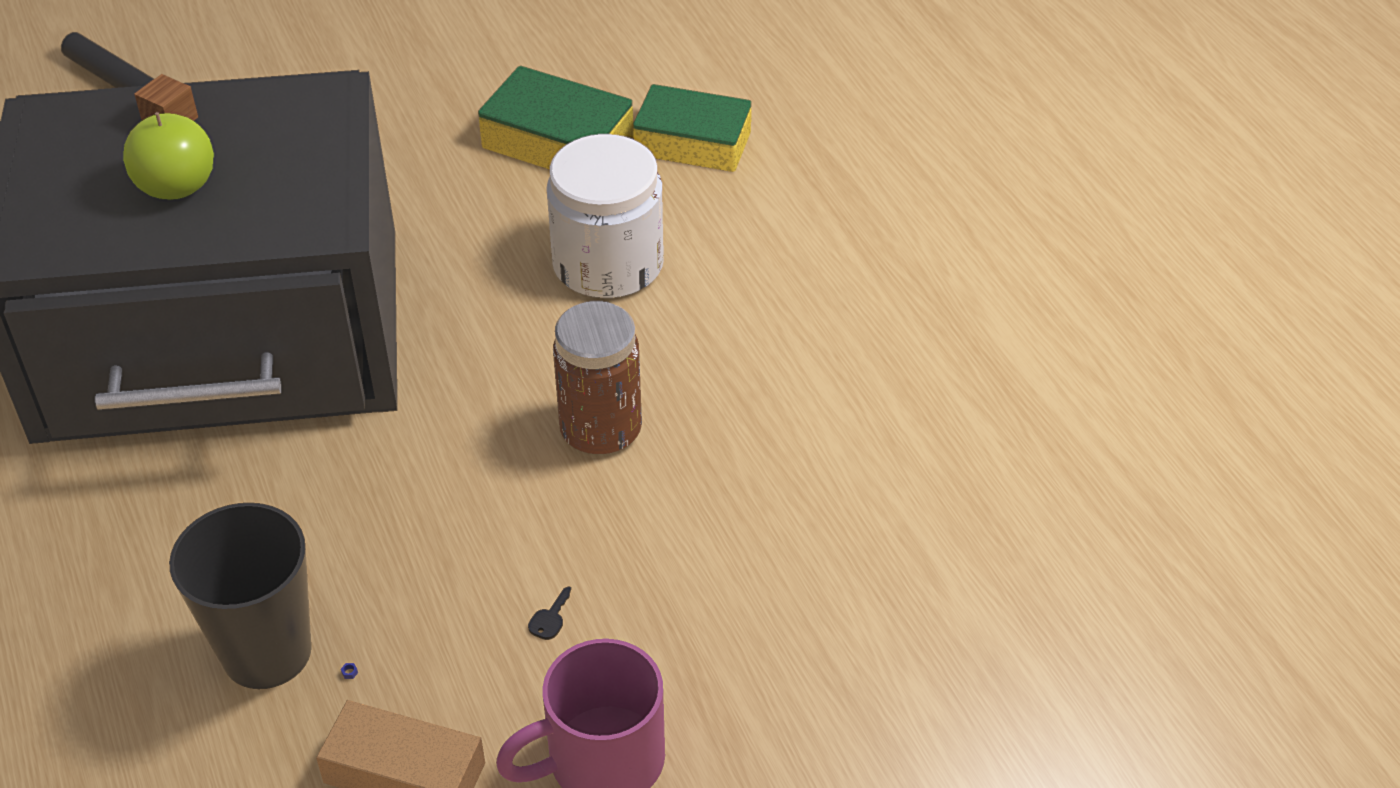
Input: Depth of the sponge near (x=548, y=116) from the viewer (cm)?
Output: About 156 centimetres
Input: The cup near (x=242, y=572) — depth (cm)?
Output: About 122 centimetres
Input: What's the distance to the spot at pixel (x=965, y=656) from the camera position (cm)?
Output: About 124 centimetres
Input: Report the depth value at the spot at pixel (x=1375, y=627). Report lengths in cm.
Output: About 125 centimetres
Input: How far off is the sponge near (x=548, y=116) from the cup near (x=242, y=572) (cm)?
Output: About 52 centimetres
